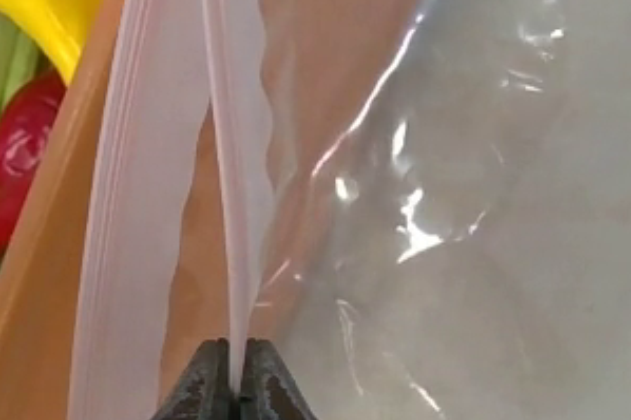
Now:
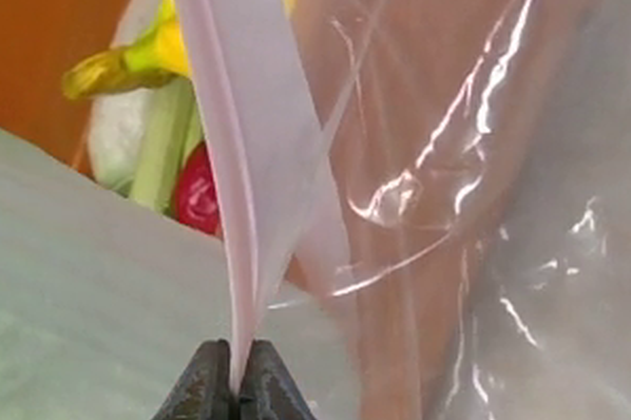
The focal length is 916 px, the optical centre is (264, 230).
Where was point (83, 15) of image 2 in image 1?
out of view
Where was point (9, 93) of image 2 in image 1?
out of view
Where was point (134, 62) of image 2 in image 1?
out of view
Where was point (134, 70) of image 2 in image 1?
out of view
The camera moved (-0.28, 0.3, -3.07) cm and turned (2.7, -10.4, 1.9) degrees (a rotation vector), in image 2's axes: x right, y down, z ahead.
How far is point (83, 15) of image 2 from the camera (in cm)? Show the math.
Match in image 1: out of view, so can't triangulate
Depth by eye ≈ 51.1 cm
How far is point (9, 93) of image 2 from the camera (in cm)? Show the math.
Match in image 1: out of view, so can't triangulate
Depth by eye ≈ 50.2 cm
